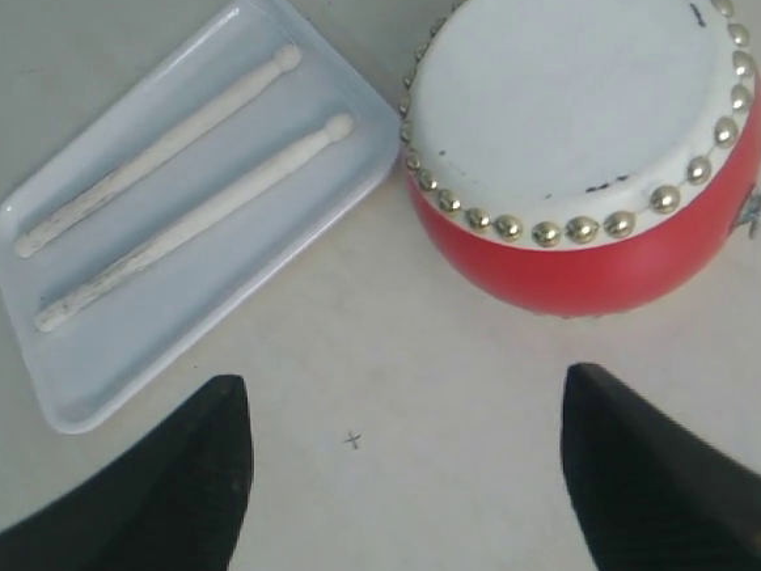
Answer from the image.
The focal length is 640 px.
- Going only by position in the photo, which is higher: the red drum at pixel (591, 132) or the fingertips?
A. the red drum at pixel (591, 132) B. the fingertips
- A
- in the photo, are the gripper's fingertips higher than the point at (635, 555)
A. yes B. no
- A
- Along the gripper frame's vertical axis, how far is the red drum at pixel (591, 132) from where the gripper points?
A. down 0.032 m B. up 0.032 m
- B
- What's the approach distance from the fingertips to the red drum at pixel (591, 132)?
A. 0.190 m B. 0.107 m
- B
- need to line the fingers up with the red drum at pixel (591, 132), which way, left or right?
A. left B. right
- B
